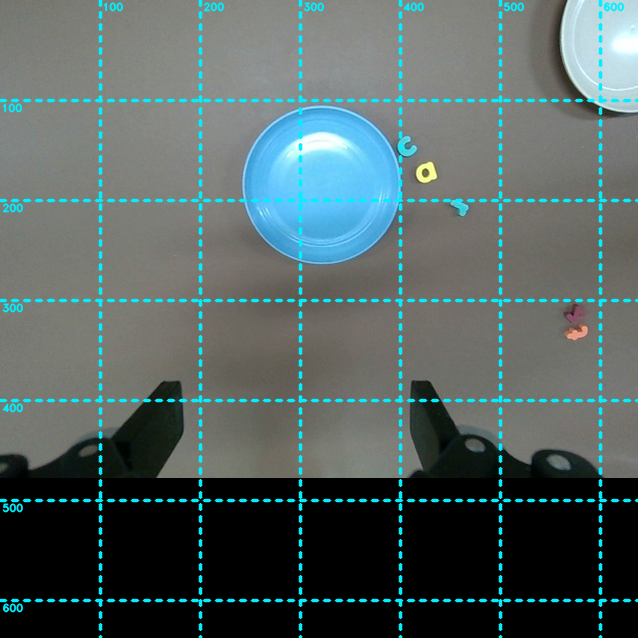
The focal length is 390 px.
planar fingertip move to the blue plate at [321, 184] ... 0.9 centimetres right; 10.8 centimetres up.
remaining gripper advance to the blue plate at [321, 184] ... 34.8 centimetres.
